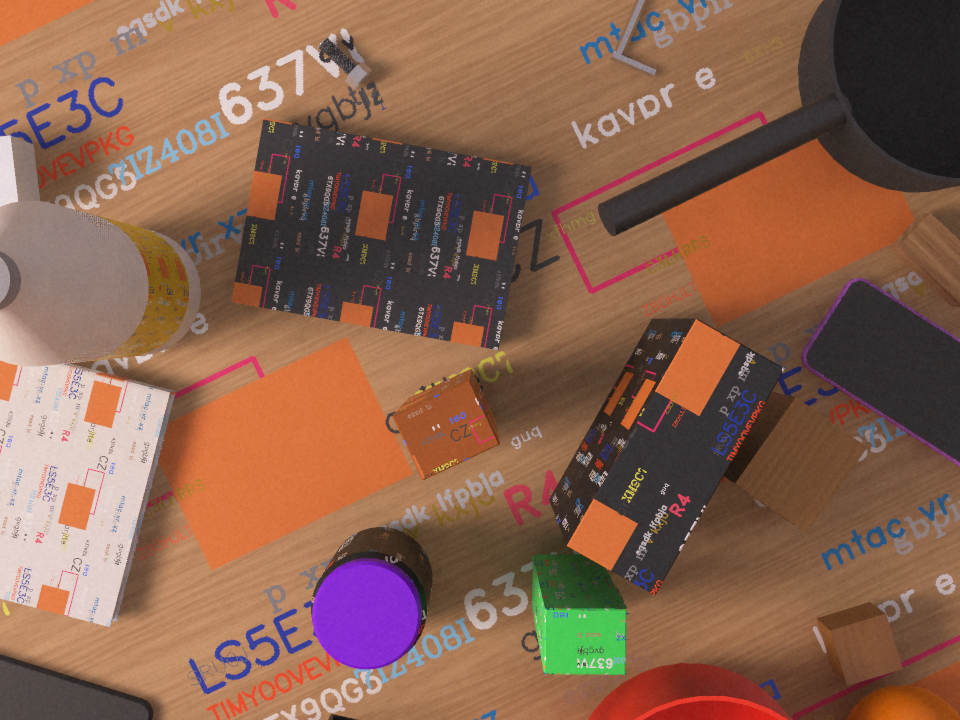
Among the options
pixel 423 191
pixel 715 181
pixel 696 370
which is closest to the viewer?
pixel 696 370

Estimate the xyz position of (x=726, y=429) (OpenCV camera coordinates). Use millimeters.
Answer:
(136, 38, 778)

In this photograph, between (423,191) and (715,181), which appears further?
(423,191)

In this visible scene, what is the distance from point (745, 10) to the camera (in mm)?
972

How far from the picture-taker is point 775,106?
974 millimetres

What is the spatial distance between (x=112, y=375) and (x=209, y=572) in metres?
0.15

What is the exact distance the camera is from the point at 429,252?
95.4 cm

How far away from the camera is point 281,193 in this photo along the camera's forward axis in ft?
3.13

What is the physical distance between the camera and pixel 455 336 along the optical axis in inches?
37.62

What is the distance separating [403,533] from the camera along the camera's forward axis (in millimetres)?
972

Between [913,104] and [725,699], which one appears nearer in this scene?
[725,699]

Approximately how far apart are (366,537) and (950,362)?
418mm

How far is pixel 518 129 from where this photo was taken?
0.97 m

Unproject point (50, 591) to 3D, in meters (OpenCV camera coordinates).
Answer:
(-0.294, 0.159, 0.964)

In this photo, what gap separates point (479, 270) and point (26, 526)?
356mm

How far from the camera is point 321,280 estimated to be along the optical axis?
0.95m

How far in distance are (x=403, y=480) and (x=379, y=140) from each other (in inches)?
9.25
